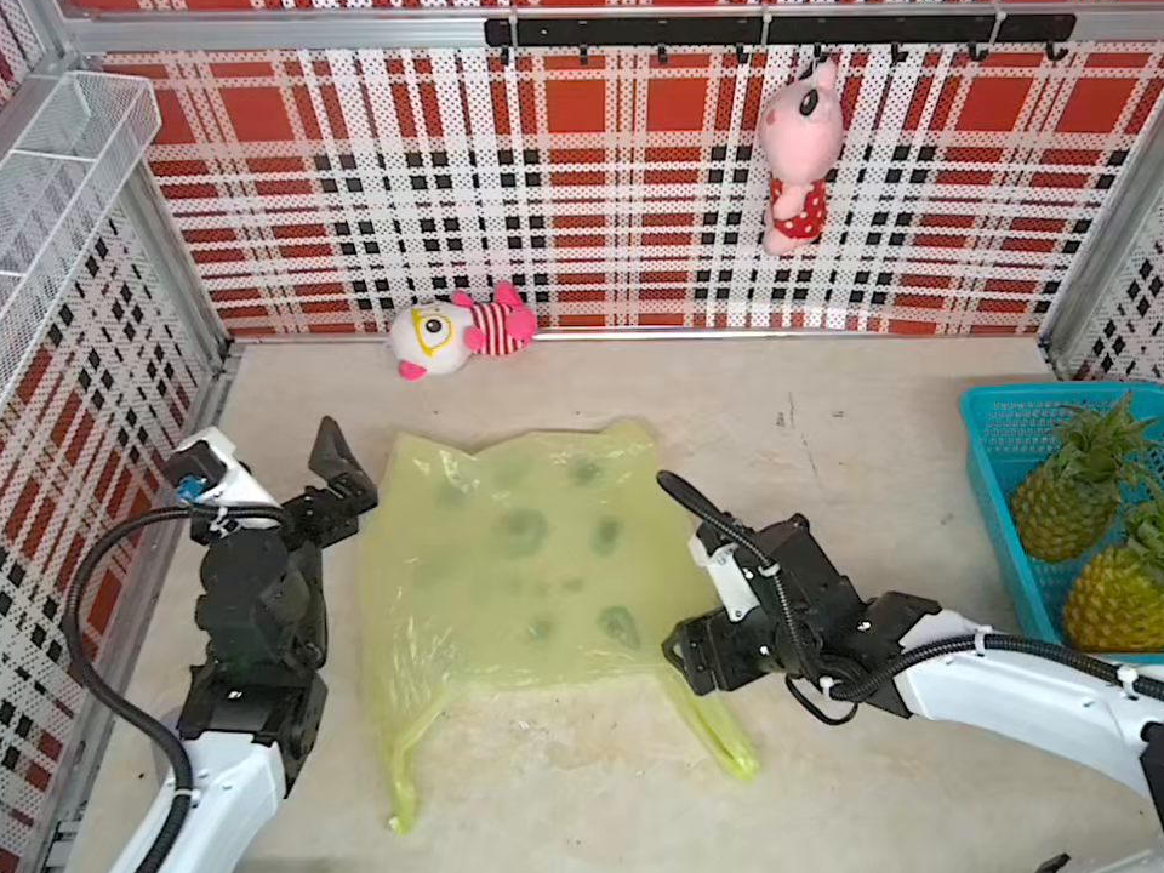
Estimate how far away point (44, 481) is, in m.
0.906
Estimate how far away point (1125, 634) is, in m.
0.868
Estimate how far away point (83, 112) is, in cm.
92.2
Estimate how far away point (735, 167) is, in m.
1.092
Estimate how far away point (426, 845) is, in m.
0.825
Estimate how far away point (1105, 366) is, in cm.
118.4
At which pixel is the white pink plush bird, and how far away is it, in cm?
(428, 340), 114.2 cm
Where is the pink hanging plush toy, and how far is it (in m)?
(798, 127), 0.923 m
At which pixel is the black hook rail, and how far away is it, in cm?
(660, 35), 89.9 cm
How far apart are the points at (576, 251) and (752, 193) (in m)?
0.241
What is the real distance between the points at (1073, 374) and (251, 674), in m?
1.131
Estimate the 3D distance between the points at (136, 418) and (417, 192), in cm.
44.3
